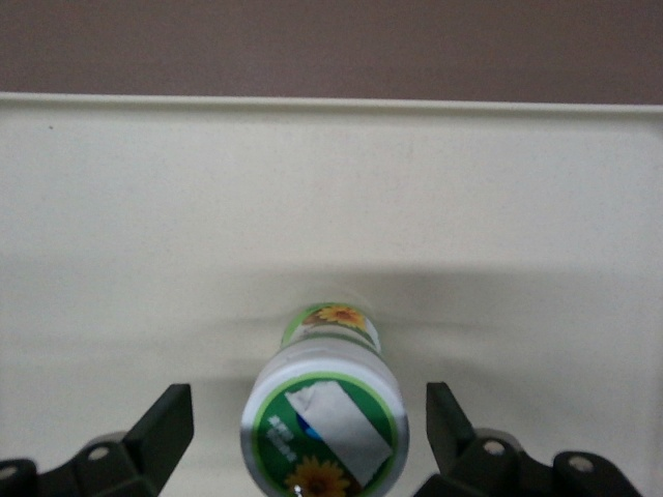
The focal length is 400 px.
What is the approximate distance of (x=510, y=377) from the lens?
0.210m

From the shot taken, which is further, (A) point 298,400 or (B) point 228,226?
(B) point 228,226

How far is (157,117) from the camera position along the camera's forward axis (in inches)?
7.96

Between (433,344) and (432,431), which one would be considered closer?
(432,431)

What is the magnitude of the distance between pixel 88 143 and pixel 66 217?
0.134 feet

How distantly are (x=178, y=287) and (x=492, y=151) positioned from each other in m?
0.176

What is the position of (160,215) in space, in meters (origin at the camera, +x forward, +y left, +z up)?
(0.206, 0.091, 0.017)

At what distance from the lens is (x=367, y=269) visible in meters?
0.207

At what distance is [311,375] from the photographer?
0.404ft

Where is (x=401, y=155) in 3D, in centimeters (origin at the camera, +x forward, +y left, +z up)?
(20.2, -3.3, 4.7)

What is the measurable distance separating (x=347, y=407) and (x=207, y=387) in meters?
0.118

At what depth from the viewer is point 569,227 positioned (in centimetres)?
20.3

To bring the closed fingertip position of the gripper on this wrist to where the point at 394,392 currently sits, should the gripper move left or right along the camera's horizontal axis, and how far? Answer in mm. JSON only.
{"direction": "right", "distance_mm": 28}

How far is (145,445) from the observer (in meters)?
0.105

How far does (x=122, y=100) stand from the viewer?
0.200 meters

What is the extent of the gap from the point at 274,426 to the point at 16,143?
201 mm

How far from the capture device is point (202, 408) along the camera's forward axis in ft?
0.703

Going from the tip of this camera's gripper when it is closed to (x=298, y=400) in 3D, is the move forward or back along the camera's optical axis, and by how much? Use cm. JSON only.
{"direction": "back", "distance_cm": 3.2}

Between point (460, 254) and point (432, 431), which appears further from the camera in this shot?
point (460, 254)

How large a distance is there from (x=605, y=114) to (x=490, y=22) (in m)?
0.073

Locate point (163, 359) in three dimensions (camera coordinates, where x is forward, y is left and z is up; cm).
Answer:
(21.3, 9.3, -5.9)

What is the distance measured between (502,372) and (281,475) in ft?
0.447

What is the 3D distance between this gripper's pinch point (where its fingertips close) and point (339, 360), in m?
0.036

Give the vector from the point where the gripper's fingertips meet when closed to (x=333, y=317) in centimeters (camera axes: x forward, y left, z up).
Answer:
(2.8, -0.8, 2.2)

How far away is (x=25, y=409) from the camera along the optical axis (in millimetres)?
217
